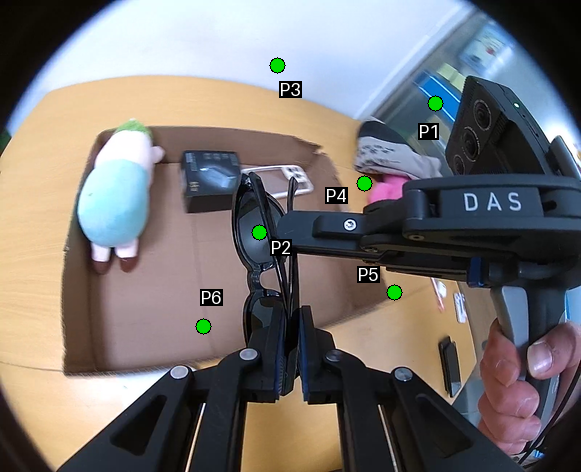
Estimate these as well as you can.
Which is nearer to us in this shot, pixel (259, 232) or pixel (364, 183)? pixel (259, 232)
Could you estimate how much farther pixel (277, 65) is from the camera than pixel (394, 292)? 9.4 centimeters
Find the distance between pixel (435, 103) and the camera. 64.2 centimeters
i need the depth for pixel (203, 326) 26.5 centimeters
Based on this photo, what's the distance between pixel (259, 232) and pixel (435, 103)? 101.4 centimeters
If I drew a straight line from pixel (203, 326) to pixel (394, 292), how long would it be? 41.0 centimeters
